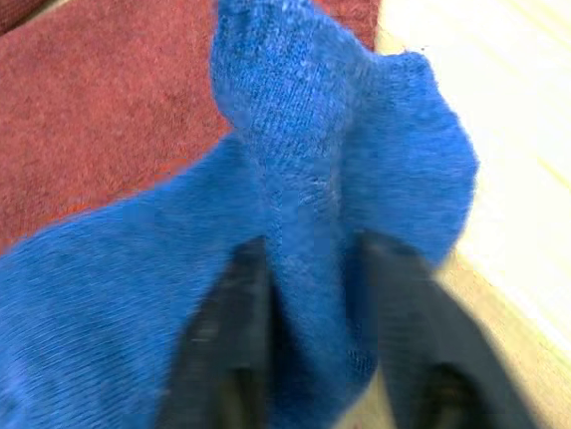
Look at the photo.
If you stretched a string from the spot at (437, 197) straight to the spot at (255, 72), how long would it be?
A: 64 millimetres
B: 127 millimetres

A

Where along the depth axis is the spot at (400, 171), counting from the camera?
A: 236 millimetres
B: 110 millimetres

B

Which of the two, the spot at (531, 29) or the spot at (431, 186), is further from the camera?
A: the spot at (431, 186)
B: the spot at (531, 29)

B

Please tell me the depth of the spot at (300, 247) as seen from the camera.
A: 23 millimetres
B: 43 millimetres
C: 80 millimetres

C

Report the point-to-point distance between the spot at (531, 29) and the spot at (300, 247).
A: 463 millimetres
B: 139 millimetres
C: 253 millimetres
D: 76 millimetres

B

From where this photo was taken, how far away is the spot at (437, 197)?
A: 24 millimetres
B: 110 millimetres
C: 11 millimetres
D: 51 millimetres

B

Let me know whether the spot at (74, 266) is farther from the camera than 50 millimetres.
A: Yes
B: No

A

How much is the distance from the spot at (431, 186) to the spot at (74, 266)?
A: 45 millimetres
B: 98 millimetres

B

